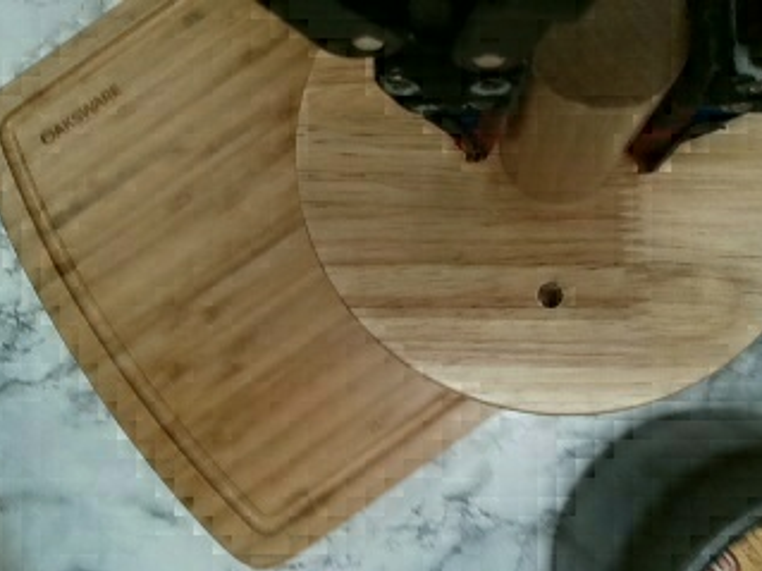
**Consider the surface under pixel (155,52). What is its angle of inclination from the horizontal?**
4°

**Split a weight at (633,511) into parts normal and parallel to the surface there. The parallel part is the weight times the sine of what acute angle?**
89°

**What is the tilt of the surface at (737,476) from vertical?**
26°

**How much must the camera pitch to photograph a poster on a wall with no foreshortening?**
82°

